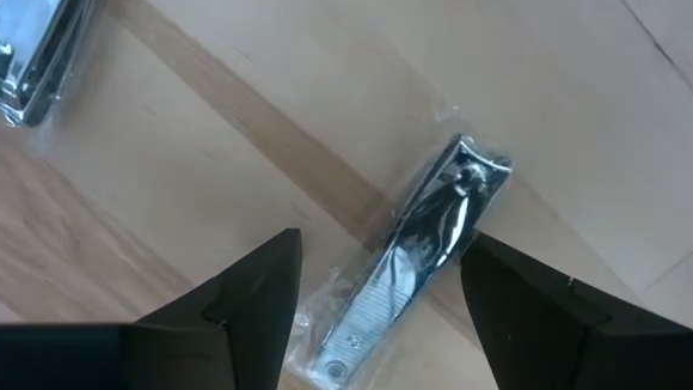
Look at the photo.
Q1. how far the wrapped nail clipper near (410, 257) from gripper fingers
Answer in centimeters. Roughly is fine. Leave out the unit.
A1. 1

